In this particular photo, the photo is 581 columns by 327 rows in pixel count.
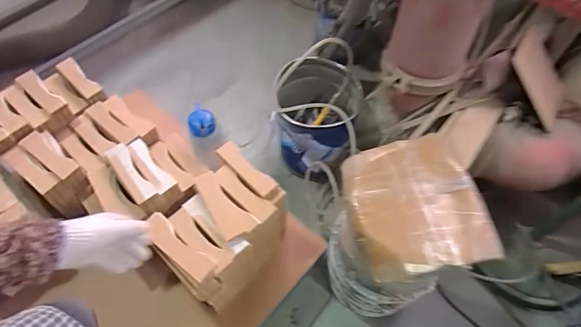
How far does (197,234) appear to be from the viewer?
94.0 centimetres

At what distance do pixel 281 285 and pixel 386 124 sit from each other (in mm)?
638

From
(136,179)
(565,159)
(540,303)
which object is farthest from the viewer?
(540,303)

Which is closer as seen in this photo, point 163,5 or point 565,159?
point 565,159

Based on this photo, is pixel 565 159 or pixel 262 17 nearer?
pixel 565 159

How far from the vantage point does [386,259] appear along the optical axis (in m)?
0.777

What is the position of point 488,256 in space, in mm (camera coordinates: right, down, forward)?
(397, 186, 773)

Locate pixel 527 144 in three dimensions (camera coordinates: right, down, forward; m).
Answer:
(0.668, -0.053, 1.091)

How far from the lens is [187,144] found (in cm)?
114.5

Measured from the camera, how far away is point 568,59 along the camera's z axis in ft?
4.548

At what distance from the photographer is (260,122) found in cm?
167.5

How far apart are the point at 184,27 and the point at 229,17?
9.41 inches

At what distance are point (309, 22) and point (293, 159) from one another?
2.751 feet

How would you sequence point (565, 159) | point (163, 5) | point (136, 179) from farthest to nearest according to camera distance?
point (163, 5) → point (565, 159) → point (136, 179)

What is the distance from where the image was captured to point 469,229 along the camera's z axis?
0.794m

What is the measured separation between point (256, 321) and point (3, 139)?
0.824m

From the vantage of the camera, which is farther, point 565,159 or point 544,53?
point 544,53

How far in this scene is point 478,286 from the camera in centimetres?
123.2

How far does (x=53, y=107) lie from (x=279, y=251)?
751mm

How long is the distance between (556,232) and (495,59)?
611 millimetres

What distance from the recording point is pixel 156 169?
1021 millimetres

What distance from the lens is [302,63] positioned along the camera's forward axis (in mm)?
1346

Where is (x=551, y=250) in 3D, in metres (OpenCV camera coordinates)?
(0.842, 0.280, 1.246)
